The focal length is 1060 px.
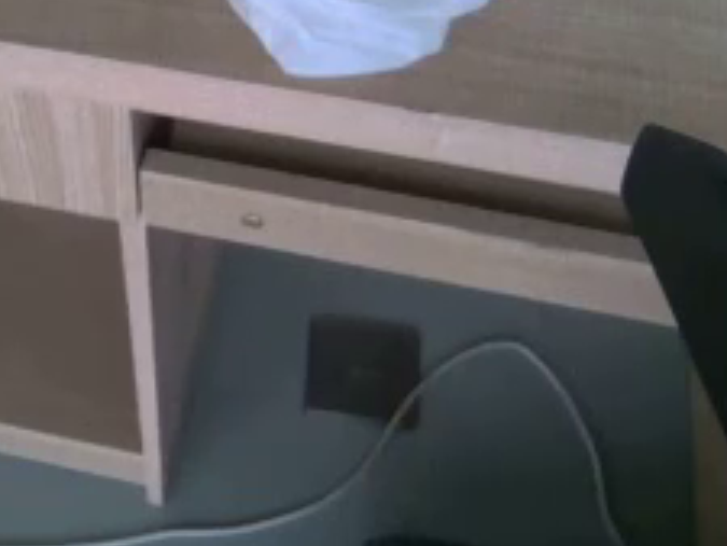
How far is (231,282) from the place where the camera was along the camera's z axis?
1.165 meters

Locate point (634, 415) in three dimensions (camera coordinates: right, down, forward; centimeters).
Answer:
(26.3, 14.3, 116.8)

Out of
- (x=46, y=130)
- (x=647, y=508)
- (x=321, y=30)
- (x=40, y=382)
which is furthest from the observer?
(x=647, y=508)

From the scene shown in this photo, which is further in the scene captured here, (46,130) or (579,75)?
(46,130)

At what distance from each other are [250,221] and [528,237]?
0.431 feet

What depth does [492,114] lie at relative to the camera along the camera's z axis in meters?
0.412

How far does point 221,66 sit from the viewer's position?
15.88 inches

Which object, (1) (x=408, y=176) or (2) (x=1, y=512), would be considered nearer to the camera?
(1) (x=408, y=176)

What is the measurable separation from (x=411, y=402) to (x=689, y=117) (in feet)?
2.401

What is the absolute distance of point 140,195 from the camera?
0.518 meters

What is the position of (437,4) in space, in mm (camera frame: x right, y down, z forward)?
(24, -95, 382)

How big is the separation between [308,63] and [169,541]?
0.751 metres

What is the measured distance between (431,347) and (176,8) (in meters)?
0.786

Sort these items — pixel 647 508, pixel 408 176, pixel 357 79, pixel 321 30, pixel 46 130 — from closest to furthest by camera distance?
pixel 321 30
pixel 357 79
pixel 46 130
pixel 408 176
pixel 647 508

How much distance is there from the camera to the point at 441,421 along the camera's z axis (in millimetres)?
1128

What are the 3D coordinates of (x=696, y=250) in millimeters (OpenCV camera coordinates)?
(35, -3, 126)

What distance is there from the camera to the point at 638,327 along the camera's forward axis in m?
1.220

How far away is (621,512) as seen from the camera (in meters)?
1.117

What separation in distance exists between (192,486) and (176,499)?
2.1 centimetres

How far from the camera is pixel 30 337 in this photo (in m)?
0.971

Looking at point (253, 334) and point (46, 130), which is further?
point (253, 334)

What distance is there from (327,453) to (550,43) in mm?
723

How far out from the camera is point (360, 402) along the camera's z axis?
1.125 metres
